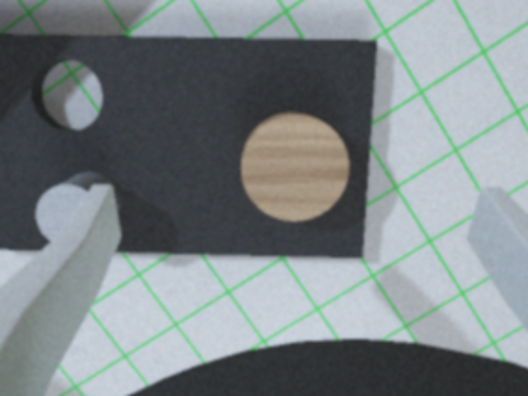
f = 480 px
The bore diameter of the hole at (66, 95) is 3 cm.
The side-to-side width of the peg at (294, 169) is 4 cm.
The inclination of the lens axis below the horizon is 77 deg.
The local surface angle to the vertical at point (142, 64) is 90 deg.
